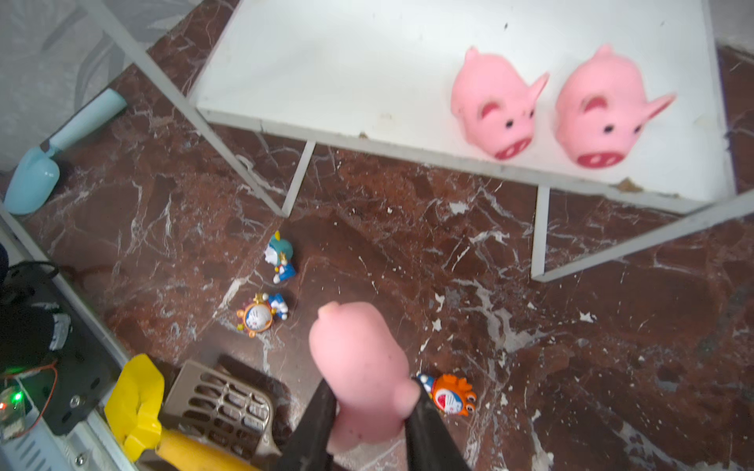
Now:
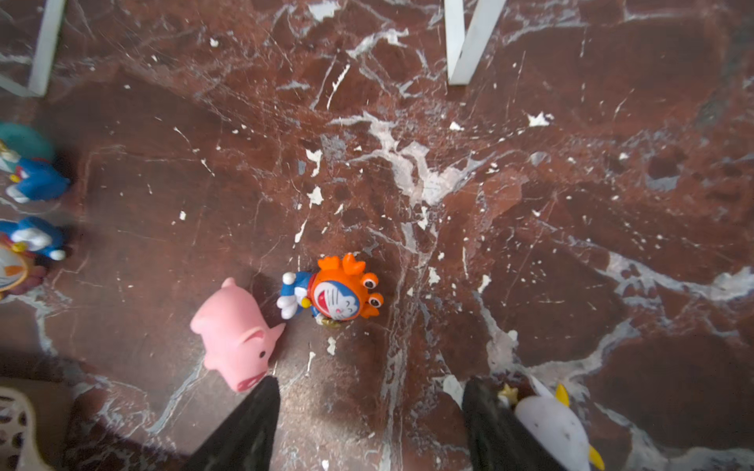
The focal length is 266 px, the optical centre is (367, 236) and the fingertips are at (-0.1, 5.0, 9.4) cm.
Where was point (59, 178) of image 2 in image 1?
[294, 271]
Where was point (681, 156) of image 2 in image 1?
[682, 370]
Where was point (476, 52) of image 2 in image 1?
[551, 261]
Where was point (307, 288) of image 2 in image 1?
[432, 387]
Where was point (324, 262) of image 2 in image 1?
[447, 377]
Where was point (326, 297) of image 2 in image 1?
[446, 399]
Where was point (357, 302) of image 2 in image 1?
[461, 406]
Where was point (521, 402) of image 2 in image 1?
out of view
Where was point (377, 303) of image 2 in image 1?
[471, 409]
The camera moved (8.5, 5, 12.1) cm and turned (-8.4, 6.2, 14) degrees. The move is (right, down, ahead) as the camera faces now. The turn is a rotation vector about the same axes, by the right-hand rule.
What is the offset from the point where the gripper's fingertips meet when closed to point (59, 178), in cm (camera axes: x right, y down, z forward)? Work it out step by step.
In image 1: (294, 271)
Lens distortion: small
Corrected for the turn = (294, 271) rotated by (8.4, -6.2, -14) degrees = (270, 253)
Shift in x = 270 - 59 = 211 px
Pixels from centre = 270 - 367 = -97 px
Depth = (focal length * move right - pixels from centre * move ahead) / shift = (266 * 8.5 - (-97) * 12.1) / 211 = (2261 - (-1173.7)) / 211 = 3434.7 / 211 = 16.3 cm
Right of the camera ~ -18.9 cm
Down from the camera ~ -3.4 cm
From the fingertips = (right, down, depth) - fingertips = (-18.9, -3.4, 16.3) - (-0.1, 5.0, 9.4) = (-18.8, -8.4, 6.9) cm
Is that point where the fingertips would close? no
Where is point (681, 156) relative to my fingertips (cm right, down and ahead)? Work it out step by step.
In image 1: (682, 370)
Lens distortion: small, but non-square pixels can throw off triangulation
Estimated depth ~ 15.5 cm
Right of the camera ~ 18.3 cm
Down from the camera ~ -4.5 cm
From the fingertips = (right, down, depth) - fingertips = (18.3, -4.5, 15.5) - (-0.1, 5.0, 9.4) = (18.4, -9.5, 6.1) cm
Is that point where the fingertips would close? no
